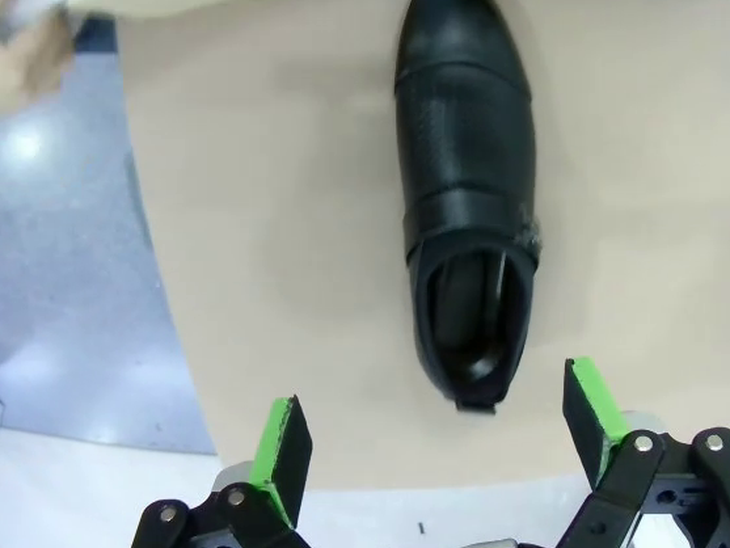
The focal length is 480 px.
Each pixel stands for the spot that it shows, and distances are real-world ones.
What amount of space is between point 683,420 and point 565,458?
0.138m

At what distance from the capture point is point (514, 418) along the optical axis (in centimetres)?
40.5

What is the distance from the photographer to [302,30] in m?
0.286

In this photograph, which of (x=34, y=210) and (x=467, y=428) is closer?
(x=467, y=428)

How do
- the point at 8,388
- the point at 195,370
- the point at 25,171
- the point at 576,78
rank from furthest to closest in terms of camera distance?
the point at 8,388, the point at 25,171, the point at 195,370, the point at 576,78

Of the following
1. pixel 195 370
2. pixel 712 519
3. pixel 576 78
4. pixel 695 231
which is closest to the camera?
pixel 712 519

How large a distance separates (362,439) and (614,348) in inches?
9.49

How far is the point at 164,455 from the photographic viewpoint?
171.8 cm

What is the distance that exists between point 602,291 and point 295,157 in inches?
10.22

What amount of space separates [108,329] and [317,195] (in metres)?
1.479

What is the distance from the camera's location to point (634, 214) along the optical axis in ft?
1.066

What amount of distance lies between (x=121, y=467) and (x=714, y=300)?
2.149 m

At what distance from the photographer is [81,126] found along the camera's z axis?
1216 millimetres

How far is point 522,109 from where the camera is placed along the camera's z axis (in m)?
0.267

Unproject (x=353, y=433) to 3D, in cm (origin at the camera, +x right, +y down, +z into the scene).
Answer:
(-1.0, 14.5, 41.8)

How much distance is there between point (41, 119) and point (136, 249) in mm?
543

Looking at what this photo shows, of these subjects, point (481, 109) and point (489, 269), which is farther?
point (489, 269)

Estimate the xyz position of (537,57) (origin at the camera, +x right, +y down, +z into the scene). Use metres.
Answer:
(0.118, -0.147, 0.285)

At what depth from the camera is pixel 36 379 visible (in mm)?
1645

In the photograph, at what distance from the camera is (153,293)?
142.4 cm

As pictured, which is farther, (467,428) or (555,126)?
(467,428)

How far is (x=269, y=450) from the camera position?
0.372 ft

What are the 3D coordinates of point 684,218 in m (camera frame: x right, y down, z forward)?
(0.259, -0.044, 0.323)
